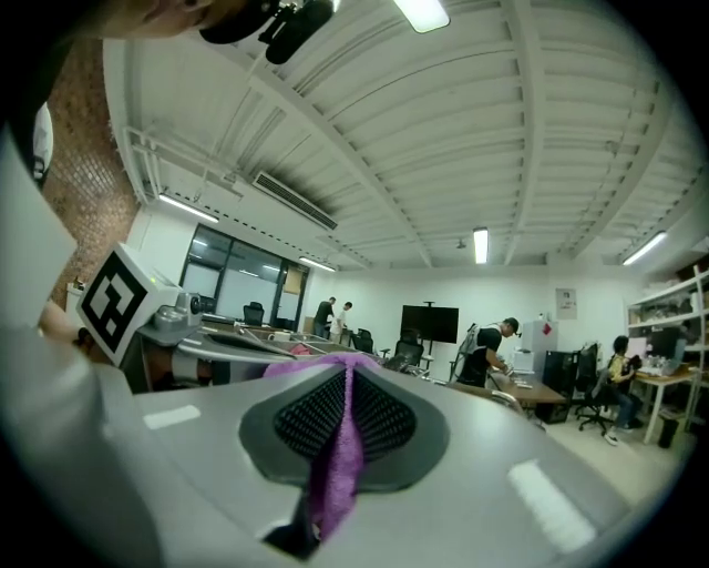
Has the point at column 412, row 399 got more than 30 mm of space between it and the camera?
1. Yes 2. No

1

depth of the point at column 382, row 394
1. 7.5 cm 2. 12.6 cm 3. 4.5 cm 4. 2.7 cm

1

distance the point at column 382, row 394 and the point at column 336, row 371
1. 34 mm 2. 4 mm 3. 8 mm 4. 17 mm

1

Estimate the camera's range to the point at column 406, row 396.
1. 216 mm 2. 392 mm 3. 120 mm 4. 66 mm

4

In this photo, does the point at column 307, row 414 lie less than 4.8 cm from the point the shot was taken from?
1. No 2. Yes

1

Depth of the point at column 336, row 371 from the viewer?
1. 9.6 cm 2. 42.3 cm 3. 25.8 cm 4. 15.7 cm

1

